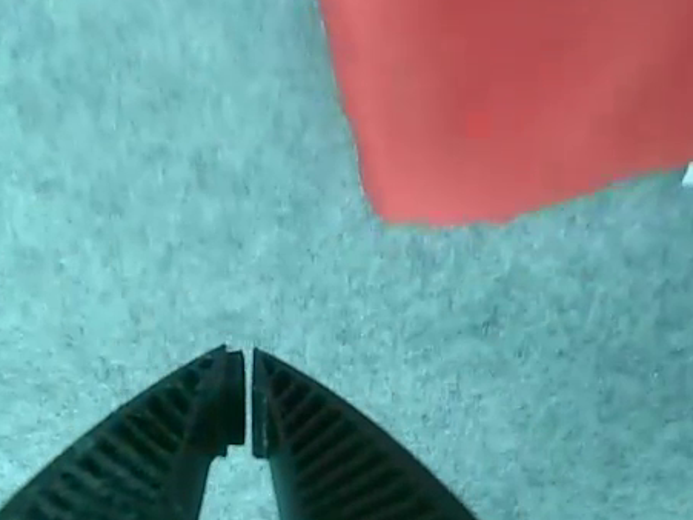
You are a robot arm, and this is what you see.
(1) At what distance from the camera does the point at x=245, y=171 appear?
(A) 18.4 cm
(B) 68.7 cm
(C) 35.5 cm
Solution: (A)
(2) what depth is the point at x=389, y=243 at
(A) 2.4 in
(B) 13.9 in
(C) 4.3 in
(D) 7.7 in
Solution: (D)
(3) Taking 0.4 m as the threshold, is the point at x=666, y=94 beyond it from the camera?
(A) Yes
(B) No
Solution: (B)
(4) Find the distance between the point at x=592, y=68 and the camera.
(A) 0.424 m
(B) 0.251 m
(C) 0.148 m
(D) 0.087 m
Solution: (C)
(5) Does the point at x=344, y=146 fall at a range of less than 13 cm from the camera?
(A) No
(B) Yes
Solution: (A)
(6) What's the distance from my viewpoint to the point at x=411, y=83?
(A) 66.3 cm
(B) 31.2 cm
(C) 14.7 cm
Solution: (C)
